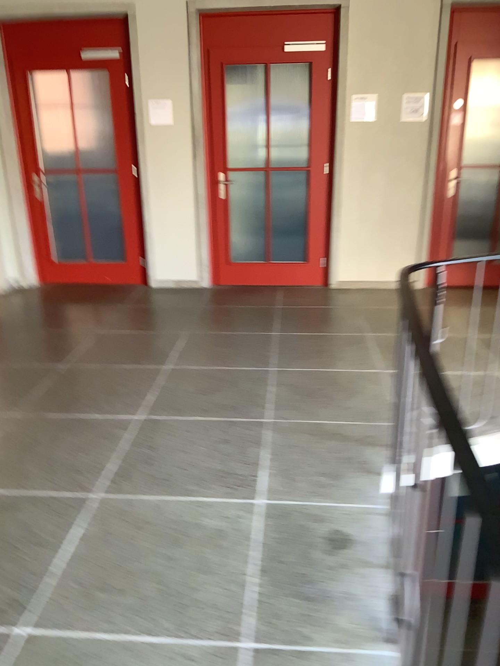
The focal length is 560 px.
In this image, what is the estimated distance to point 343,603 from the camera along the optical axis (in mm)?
1772

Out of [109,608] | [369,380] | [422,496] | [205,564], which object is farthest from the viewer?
[369,380]

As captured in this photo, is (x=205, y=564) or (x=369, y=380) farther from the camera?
(x=369, y=380)

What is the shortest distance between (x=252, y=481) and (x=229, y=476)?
0.11 meters

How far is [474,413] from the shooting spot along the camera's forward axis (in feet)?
9.53

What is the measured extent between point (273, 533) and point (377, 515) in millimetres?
420

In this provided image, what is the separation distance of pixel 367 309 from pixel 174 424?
2.33m

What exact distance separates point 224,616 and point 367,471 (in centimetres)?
98

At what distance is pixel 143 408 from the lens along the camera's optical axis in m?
3.06

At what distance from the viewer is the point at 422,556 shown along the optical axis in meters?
1.32

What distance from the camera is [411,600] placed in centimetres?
147

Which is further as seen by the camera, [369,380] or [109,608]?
[369,380]

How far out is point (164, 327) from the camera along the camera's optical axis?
4.32 m

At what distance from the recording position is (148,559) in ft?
6.47

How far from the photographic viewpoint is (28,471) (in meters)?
2.52

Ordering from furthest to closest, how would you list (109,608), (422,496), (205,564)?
(205,564) > (109,608) > (422,496)

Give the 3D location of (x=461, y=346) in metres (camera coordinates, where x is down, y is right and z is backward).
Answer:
(0.10, 1.45, -3.85)

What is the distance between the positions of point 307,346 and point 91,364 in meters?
1.47

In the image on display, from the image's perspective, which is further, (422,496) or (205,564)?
(205,564)

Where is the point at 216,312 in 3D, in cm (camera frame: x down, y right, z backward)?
(-16, -29, -469)

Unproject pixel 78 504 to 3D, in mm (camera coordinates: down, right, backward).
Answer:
(710, -706, -2271)

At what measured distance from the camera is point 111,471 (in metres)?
2.49

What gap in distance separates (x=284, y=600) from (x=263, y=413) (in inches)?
50.0
